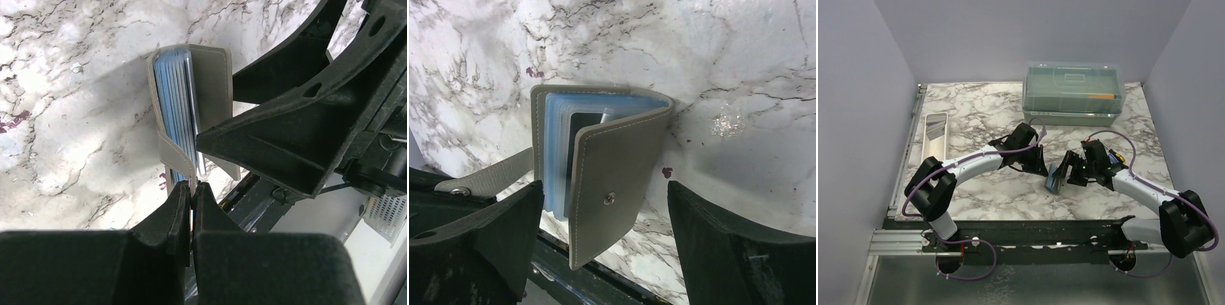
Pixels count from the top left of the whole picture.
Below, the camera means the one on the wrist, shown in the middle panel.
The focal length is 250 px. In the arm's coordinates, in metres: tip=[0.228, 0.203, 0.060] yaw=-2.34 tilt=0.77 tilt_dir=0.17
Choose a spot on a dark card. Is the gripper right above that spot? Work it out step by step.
Dark card: at (585, 119)
Going straight down, the gripper lands at: (604, 187)
Error right in the image ~ -0.006 m
Error up in the image ~ 0.043 m
Image right, in the arm's axes = (cos(yaw), sin(yaw)) = (cos(-2.34), sin(-2.34)) = (-0.696, -0.718)
Image up, in the arm's axes = (-sin(yaw), cos(yaw)) = (0.718, -0.696)
Move = error right * image right + error up * image up = -0.006 * (-0.696, -0.718) + 0.043 * (0.718, -0.696) = (0.035, -0.026) m
Target = tip + move = (0.228, 0.203) + (0.035, -0.026) = (0.263, 0.177) m
Length of the move = sqrt(0.035**2 + (-0.026)**2) = 0.044 m
Lined up (within 0.02 m)? 0.044 >= 0.02, so no
